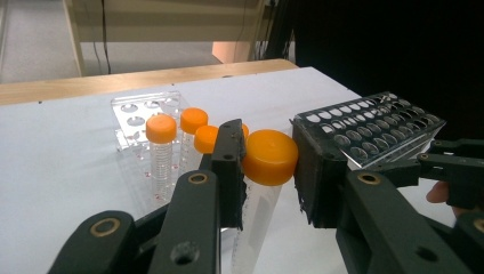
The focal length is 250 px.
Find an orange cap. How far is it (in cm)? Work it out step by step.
Pixel: (160, 123)
Edge pixels: (146, 129), (176, 129)
Apparent size = 176 - 146 = 30 px
Actual size: about 2.0 cm
Depth = focal length * actual size / apparent size = 250 * 2.0 / 30 = 16.7 cm
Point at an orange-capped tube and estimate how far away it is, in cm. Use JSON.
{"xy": [269, 161], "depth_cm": 9.4}
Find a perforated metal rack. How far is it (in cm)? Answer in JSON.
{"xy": [380, 129], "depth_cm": 32.2}
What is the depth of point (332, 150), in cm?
8.2
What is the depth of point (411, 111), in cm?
38.8
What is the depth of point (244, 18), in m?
1.709
